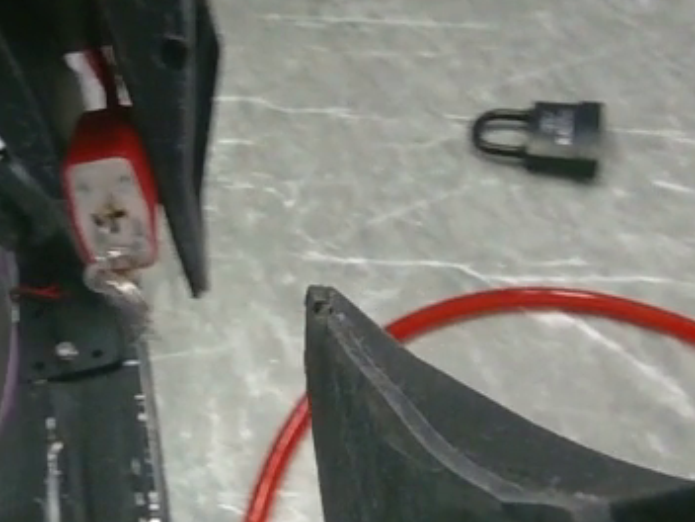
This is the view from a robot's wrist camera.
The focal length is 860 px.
Query: How far away does the small black padlock at (545, 135) sit from the point where this was shot? Tell me briefly.
Result: Around 62.9 cm.
Query: Is the separation between point (295, 295) and the camera under 90 cm? Yes or no?
Result: yes
Query: Which lies at the greater depth: point (540, 40) or point (74, 271)? Tell me briefly.
Result: The more distant is point (540, 40).
Query: Is point (656, 101) farther from the camera than point (601, 352), or is it the other way around? Tell me briefly.
Result: Point (656, 101) is the farther one.
Query: Give me the depth of point (640, 260). Tell me briefly.
Result: That's 60.4 cm.
